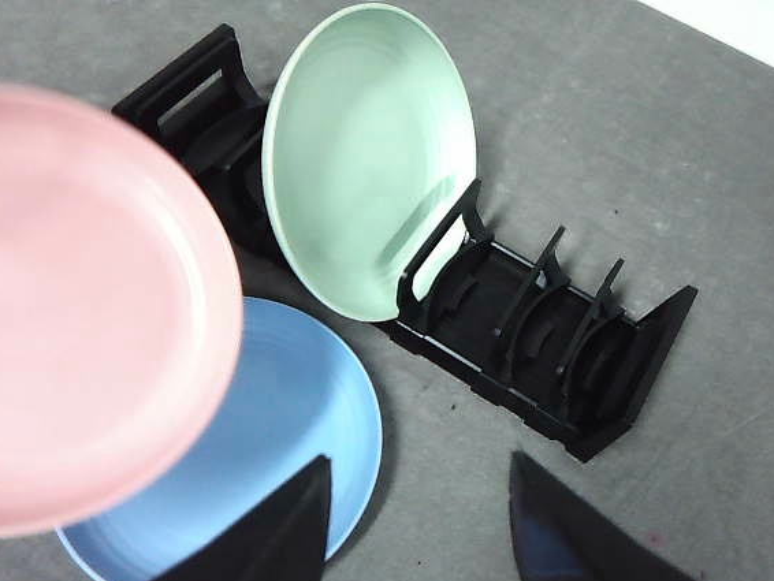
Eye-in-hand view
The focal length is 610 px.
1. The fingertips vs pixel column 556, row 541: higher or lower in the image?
Higher.
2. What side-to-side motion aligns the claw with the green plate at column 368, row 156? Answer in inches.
Left: 1.4 in.
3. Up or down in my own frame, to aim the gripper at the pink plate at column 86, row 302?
Down.
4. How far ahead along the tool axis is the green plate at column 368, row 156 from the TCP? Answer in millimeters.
Approximately 333 mm.
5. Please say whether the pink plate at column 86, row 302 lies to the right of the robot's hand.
No.
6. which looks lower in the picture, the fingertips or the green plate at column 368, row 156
The fingertips.
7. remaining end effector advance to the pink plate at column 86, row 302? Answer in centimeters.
Approximately 18.9 cm.
